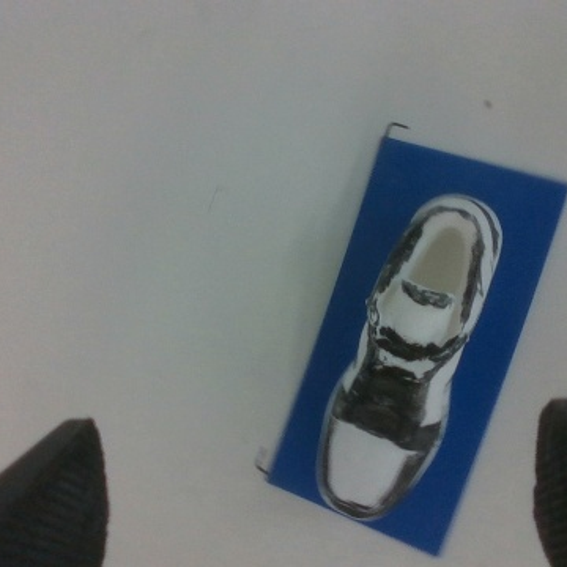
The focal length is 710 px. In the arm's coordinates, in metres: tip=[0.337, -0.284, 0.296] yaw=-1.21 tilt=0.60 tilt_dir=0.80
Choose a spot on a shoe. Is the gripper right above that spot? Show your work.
Shoe: pixel (411, 363)
Where the gripper would land: (463, 412)
Error right in the image ≈ -0.016 m
Error up in the image ≈ 0.024 m
Image right, in the arm's axes = (cos(yaw), sin(yaw)) = (cos(-1.21), sin(-1.21)) = (0.353, -0.936)
Image up, in the arm's axes = (-sin(yaw), cos(yaw)) = (0.936, 0.353)
Move = error right × image right + error up × image up = -0.016 × (0.353, -0.936) + 0.024 × (0.936, 0.353) = (0.017, 0.023) m
Goal = tip + move = (0.337, -0.284) + (0.017, 0.023) = (0.354, -0.261) m
Length of the move = √(0.017² + 0.023²) = 0.029 m
Lined up (within 0.02 m)? 0.029 ≥ 0.02, so no
